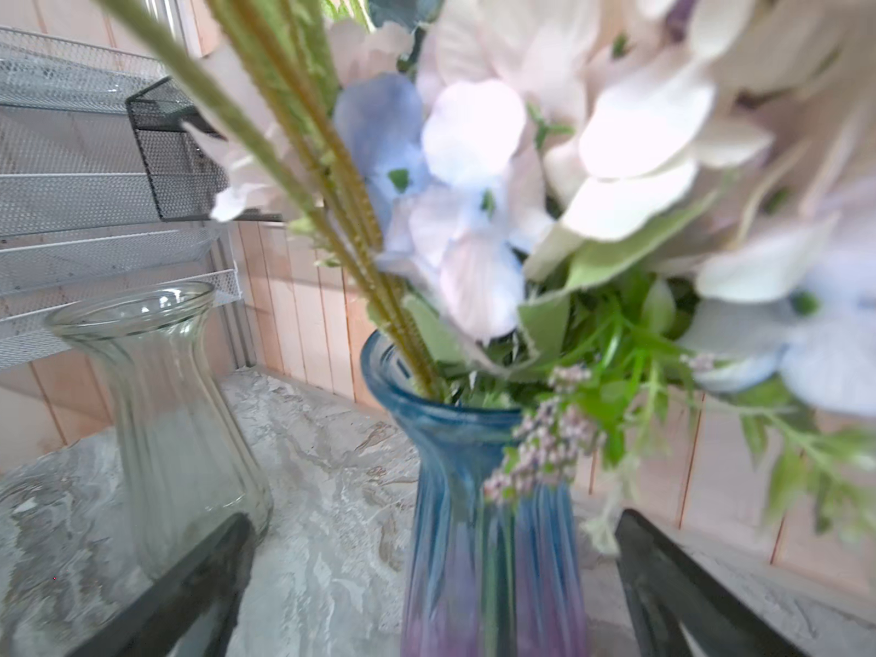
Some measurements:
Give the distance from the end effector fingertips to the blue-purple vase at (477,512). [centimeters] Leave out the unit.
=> 3.9
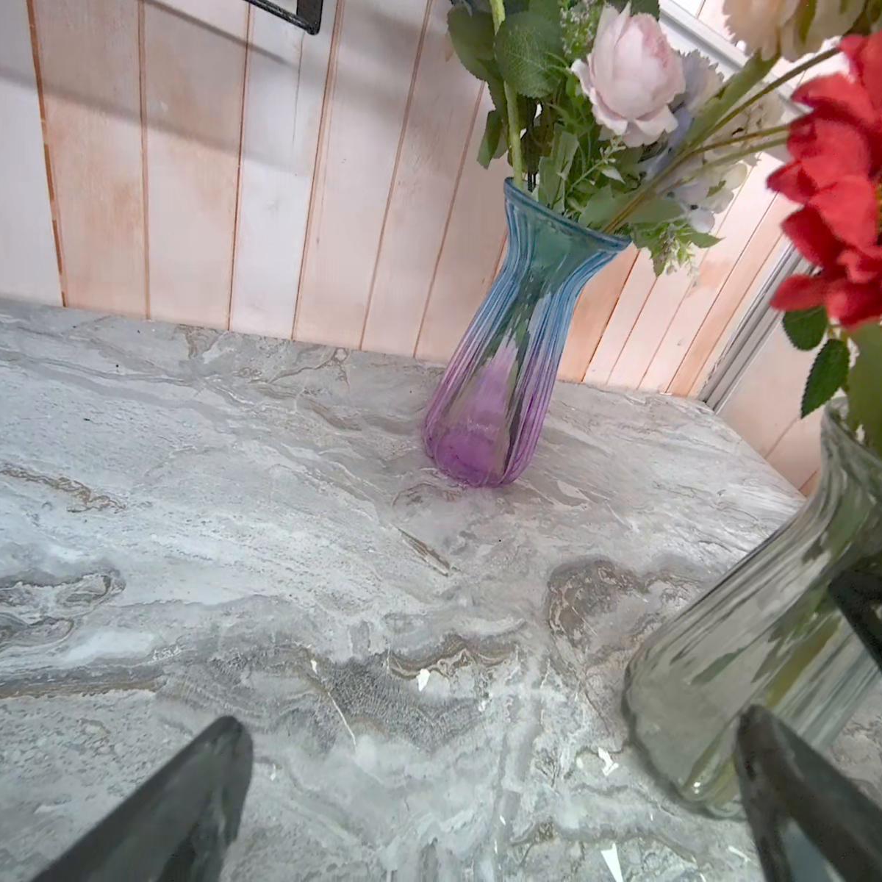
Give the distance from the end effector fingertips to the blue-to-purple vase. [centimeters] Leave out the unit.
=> 31.5
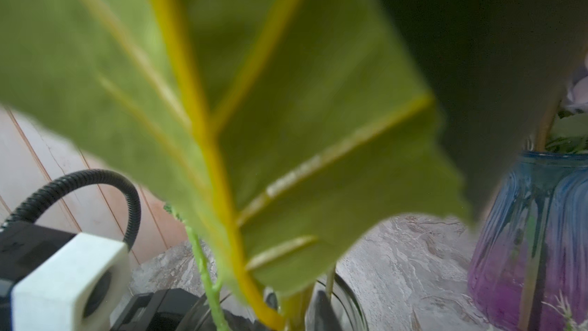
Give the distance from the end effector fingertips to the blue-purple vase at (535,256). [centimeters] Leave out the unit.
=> 31.0
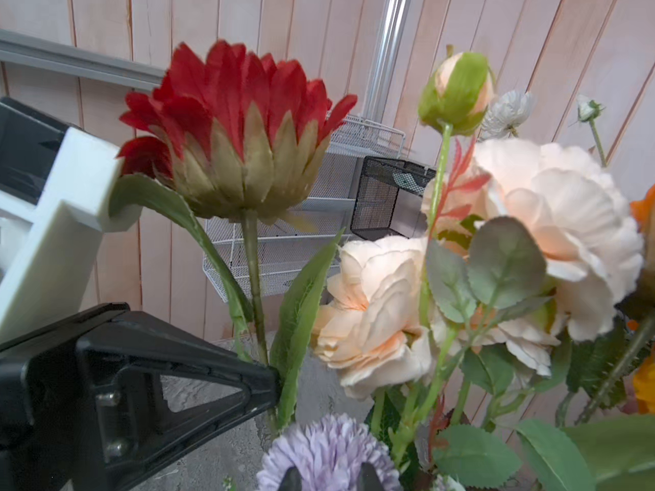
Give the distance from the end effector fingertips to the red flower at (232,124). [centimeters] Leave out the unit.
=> 11.9
